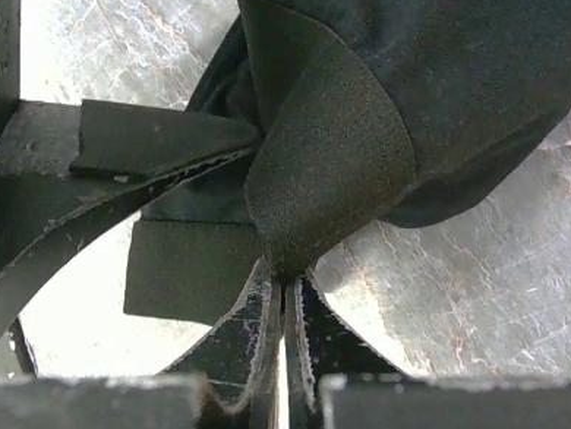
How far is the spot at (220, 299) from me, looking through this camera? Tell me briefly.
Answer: Approximately 21.2 centimetres.
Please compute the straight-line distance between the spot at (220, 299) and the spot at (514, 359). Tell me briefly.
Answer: Around 10.5 centimetres, point to point.
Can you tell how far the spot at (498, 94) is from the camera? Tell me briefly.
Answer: About 14.6 centimetres from the camera.
